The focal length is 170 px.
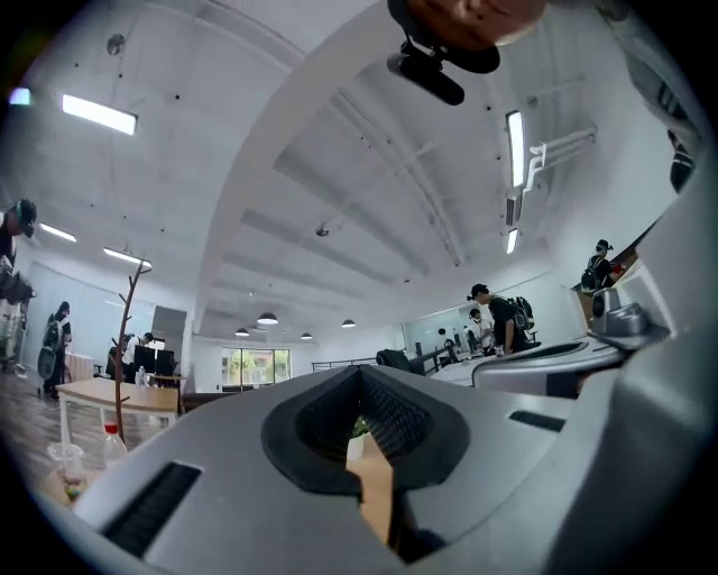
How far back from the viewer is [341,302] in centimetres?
700.6

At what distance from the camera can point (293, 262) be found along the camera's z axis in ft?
14.02

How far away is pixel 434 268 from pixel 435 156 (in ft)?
13.70

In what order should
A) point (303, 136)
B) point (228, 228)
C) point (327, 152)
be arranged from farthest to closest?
point (327, 152) > point (303, 136) > point (228, 228)

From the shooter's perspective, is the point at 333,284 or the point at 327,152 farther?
the point at 333,284

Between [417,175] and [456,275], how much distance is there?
4113 mm

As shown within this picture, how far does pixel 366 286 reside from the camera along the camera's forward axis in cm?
632.6

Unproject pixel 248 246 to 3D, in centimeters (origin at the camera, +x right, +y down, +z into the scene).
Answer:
(-245.9, -88.4, 342.7)

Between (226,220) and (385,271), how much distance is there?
4.76m

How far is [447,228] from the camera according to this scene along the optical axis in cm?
339.4

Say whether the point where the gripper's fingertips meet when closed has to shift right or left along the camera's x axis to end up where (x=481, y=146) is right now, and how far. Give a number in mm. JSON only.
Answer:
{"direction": "right", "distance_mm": 1818}

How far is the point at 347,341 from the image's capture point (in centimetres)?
706.7

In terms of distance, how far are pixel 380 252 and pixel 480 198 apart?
262.7 cm

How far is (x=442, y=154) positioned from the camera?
75.82 inches

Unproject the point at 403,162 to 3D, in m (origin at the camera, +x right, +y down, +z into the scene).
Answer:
(0.634, -1.678, 1.971)

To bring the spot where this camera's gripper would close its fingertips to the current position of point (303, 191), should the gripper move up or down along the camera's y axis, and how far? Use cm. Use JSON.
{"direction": "up", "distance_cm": 159.8}

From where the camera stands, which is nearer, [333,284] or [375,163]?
[375,163]

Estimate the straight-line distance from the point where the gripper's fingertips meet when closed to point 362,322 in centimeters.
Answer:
710.8

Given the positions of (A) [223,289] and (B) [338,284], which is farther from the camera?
(B) [338,284]

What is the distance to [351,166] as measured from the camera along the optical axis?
220.9cm

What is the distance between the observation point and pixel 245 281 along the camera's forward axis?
4372mm

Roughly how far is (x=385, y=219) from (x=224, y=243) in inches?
112.80

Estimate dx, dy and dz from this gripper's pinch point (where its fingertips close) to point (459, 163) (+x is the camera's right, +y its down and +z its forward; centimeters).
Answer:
(156.5, -192.6, 192.4)

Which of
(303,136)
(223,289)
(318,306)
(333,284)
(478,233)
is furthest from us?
(318,306)

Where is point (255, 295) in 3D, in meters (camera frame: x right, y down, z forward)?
(-3.237, 0.339, 4.937)

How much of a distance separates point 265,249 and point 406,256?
3.65 m

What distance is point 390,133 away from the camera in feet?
5.33
